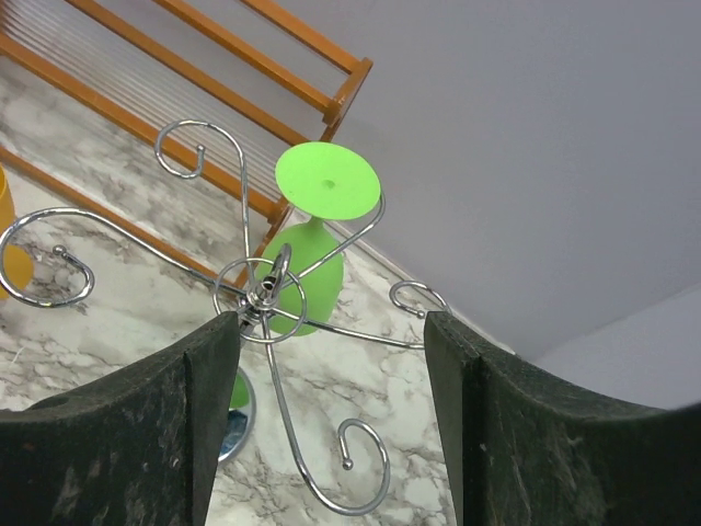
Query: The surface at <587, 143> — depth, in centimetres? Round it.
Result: 50 centimetres
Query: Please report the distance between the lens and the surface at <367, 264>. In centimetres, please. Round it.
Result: 73 centimetres
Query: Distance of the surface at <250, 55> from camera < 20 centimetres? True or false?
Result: false
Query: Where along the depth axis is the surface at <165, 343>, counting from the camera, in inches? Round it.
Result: 21 inches
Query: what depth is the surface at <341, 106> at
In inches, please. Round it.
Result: 16 inches
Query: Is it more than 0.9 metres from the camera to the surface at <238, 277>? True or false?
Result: false
